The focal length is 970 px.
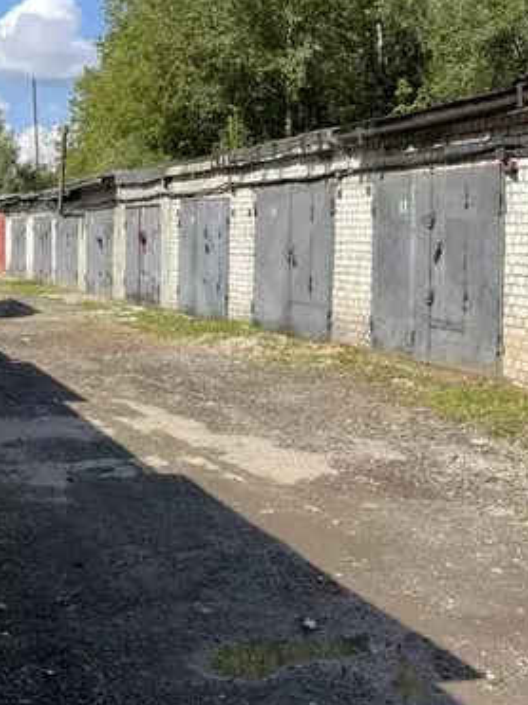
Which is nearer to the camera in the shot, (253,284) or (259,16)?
(253,284)

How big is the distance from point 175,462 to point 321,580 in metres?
2.57

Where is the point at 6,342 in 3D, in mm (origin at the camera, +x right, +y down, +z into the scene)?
(-3939, -150, 14780)

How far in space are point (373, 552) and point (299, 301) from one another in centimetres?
1009

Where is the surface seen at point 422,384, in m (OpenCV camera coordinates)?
(1.73, 0.33, 10.92)

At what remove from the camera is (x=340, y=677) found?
389cm

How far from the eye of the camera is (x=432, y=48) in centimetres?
2599

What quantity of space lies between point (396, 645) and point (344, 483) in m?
2.68

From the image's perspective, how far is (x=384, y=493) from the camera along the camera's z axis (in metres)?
6.63

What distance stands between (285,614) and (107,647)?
2.82 feet

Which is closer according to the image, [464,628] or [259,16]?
[464,628]

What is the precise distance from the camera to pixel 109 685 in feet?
12.1

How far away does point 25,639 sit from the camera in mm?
4036

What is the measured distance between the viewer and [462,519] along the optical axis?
6069 millimetres

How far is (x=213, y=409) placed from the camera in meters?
9.59

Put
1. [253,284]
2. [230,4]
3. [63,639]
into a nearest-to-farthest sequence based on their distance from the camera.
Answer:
[63,639]
[253,284]
[230,4]

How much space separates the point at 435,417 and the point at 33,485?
13.9 ft

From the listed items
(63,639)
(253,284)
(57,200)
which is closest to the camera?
(63,639)

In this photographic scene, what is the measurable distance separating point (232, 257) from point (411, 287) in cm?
602

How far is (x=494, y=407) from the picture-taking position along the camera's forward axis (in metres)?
9.47

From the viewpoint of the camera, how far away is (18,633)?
4.08 meters

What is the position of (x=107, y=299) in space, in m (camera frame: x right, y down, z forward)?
(-4.08, -1.40, 25.19)

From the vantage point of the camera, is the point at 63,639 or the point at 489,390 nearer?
the point at 63,639
